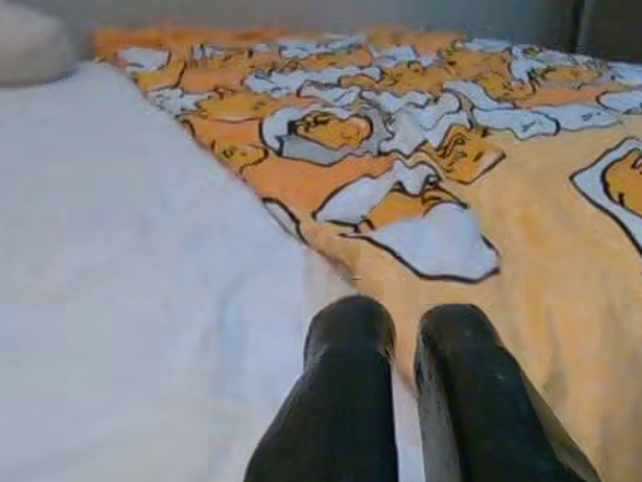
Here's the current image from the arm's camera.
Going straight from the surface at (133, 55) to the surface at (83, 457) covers 38.7 inches.
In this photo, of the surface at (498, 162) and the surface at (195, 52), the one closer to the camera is the surface at (498, 162).
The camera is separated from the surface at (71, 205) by 24.2 inches.
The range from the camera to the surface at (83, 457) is 12.6 inches.
